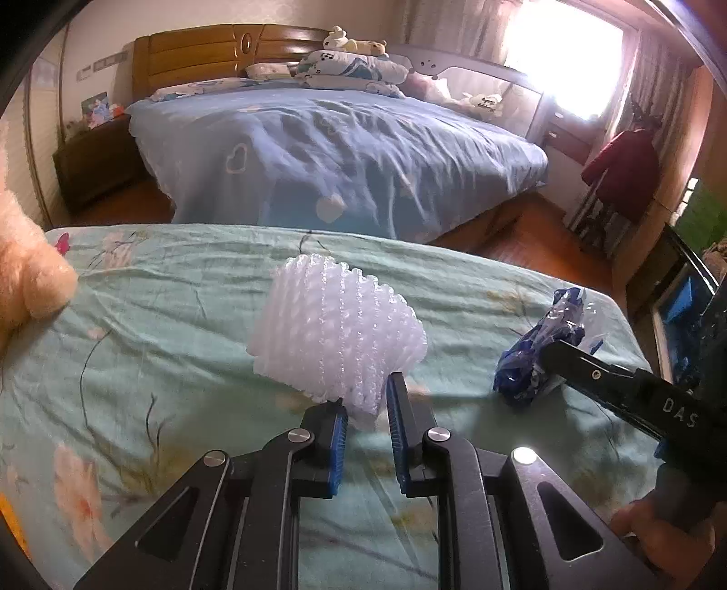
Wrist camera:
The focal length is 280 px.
Can you tell if point (x=397, y=205) is more than 19 centimetres away from the camera? Return a boolean.
True

Measured from the camera, is point (x=161, y=267) farther than point (x=555, y=328)? Return a boolean.
True

Can you tell me whether point (x=356, y=549) or point (x=580, y=446) is closer to the camera?
Point (x=356, y=549)

